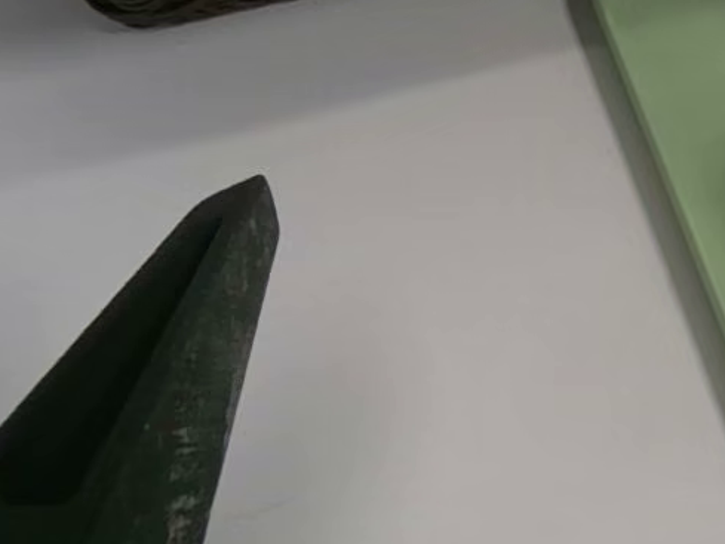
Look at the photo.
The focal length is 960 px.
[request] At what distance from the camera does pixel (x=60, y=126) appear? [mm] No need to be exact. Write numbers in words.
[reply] three hundred fifty millimetres
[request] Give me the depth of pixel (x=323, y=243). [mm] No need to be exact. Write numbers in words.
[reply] three hundred twenty-four millimetres
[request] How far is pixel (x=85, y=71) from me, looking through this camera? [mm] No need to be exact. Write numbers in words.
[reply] three hundred fifty-eight millimetres
